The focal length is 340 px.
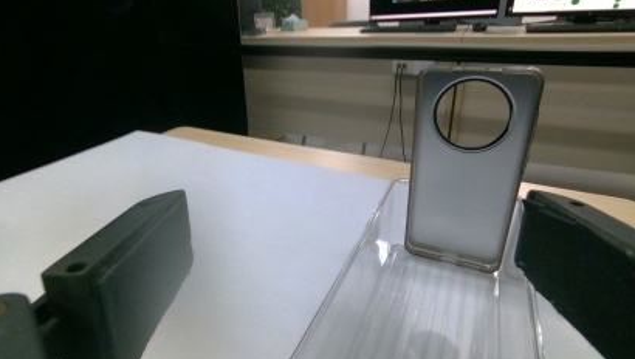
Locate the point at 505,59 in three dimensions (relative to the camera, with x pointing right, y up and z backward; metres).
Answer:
(0.534, 0.341, -0.941)

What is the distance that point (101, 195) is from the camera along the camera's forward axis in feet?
1.446

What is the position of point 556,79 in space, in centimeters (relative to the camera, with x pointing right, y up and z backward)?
(88.3, 36.9, -122.1)

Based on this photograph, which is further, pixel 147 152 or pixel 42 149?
pixel 42 149

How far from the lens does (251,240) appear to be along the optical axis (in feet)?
1.117

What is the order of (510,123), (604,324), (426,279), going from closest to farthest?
(604,324) → (510,123) → (426,279)

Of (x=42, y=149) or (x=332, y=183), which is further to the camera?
(x=42, y=149)

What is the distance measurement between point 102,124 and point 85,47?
9.57 inches

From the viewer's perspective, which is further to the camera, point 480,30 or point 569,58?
point 480,30

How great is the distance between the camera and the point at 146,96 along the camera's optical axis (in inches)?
50.70

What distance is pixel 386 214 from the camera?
27.4 cm

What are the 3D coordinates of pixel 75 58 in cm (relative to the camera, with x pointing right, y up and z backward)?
(-74.3, 37.3, -103.0)

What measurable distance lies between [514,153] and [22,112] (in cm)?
115.5

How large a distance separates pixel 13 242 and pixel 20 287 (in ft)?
0.297

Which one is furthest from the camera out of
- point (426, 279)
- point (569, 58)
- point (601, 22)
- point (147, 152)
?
point (601, 22)

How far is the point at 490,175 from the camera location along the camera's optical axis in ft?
0.826

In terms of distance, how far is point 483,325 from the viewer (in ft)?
0.781

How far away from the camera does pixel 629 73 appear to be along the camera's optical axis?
112.4 centimetres

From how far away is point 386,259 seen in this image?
0.300 m

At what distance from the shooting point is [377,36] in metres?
1.439

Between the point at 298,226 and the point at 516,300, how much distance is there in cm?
20.6

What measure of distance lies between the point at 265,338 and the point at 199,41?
1377mm

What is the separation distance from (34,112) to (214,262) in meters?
0.959
